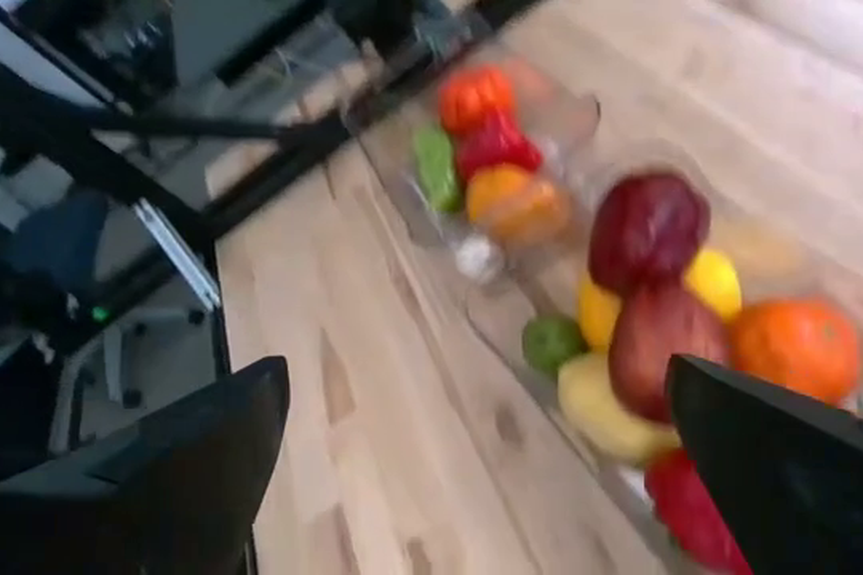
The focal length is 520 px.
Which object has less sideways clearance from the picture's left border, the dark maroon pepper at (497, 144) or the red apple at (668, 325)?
the dark maroon pepper
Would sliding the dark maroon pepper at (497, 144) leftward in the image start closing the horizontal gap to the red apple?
no
